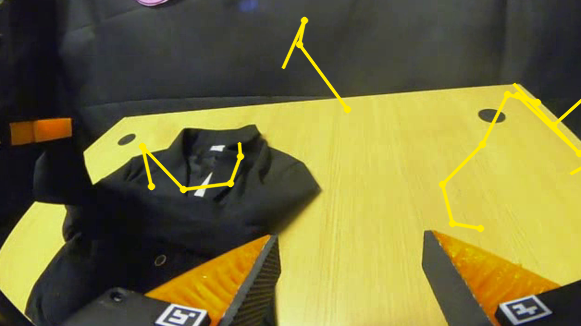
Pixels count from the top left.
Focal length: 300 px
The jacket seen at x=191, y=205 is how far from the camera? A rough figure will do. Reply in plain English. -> The camera is 0.40 m from the jacket seen at x=191, y=205.
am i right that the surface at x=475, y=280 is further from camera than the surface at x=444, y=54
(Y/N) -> N
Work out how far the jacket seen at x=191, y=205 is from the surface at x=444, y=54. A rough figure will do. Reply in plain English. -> Approximately 0.64 m.
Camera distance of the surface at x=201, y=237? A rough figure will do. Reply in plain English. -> That's 0.35 m.
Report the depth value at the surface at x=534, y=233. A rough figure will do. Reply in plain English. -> Around 0.27 m.
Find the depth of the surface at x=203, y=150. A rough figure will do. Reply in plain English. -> 0.58 m or so.
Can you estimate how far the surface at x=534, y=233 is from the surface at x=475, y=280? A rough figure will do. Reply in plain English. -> Roughly 0.28 m.
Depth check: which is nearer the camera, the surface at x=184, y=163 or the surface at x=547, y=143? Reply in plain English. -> The surface at x=547, y=143.
